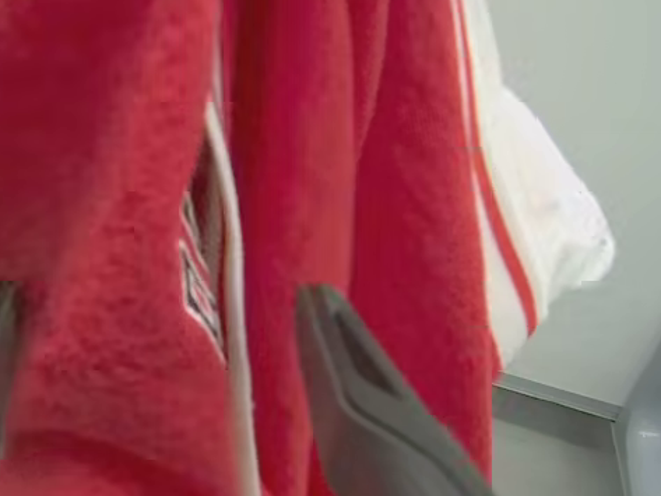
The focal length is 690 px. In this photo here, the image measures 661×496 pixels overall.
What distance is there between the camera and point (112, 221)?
0.102 m

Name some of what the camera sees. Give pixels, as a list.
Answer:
- clothing [80,66]

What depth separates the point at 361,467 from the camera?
88 millimetres

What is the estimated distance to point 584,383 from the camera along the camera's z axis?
0.773 m

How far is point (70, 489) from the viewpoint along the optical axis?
0.380ft

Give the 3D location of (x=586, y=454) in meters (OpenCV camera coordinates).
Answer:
(0.256, 0.215, 0.802)

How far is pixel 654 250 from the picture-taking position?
698 millimetres

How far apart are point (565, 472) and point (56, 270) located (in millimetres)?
758

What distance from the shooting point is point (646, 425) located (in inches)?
29.11

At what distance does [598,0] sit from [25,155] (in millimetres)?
602

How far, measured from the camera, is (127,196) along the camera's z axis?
0.101 m

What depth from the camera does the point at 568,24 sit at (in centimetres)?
62.5

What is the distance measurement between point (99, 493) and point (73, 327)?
3.4cm

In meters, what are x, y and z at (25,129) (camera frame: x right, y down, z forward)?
(-0.045, -0.018, 0.096)
